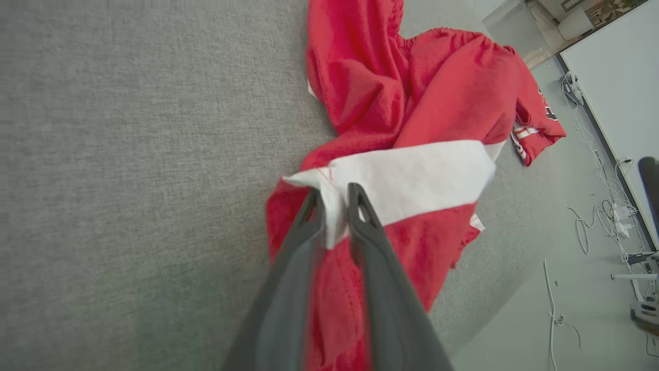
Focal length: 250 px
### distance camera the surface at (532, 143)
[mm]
Approximately 334 millimeters.

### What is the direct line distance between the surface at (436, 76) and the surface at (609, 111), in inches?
150.0 inches or so.

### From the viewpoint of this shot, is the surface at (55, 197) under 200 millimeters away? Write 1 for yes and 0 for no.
1

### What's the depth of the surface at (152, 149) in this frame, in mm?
106 millimeters.

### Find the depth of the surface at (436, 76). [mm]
The depth is 156 millimeters.

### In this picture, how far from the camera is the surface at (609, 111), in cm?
Approximately 251.8 centimeters.

